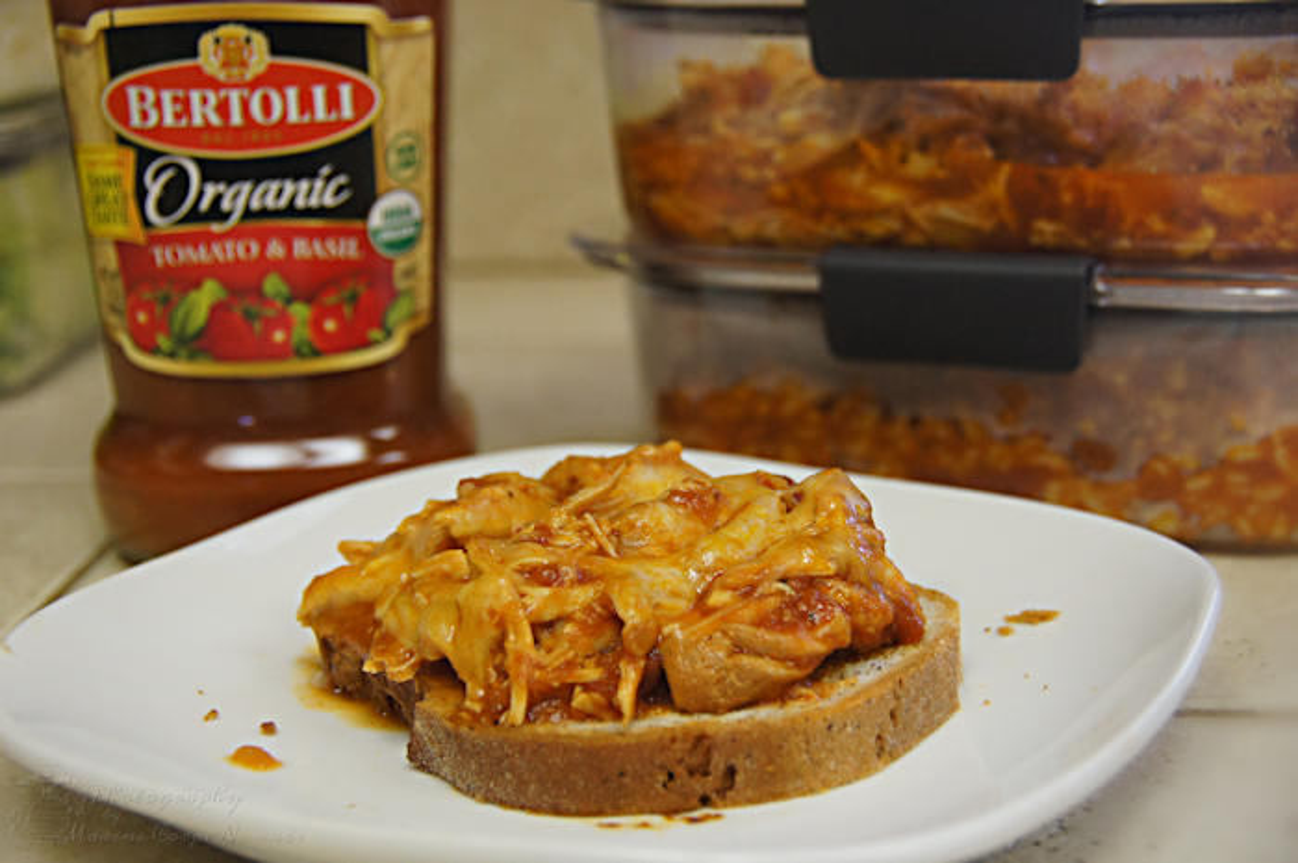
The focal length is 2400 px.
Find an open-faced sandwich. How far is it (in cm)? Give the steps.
Location: (638, 639)
Opposite edges: (299, 617), (955, 650)
Apparent size = √((955 - 299)² + (650 - 617)²) = 657 px
Physical size ≈ 12.3 cm
Distance from the camera = focal length × physical size / apparent size = 2400 × 12.3 / 657 = 44.9 cm
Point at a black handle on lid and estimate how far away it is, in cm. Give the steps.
Location: (955, 309)
Opposite edges: (822, 297), (1085, 312)
Apparent size = √((1085 - 822)² + (312 - 297)²) = 263 px
Physical size ≈ 6.3 cm
Distance from the camera = focal length × physical size / apparent size = 2400 × 6.3 / 263 = 57.5 cm
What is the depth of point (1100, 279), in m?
0.560
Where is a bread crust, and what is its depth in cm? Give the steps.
Location: (683, 743)
Opposite edges: (410, 754), (955, 709)
Apparent size = √((955 - 410)² + (754 - 709)²) = 547 px
Physical size ≈ 10.1 cm
Distance from the camera = focal length × physical size / apparent size = 2400 × 10.1 / 547 = 44.3 cm
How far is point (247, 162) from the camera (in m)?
0.570
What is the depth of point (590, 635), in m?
0.448
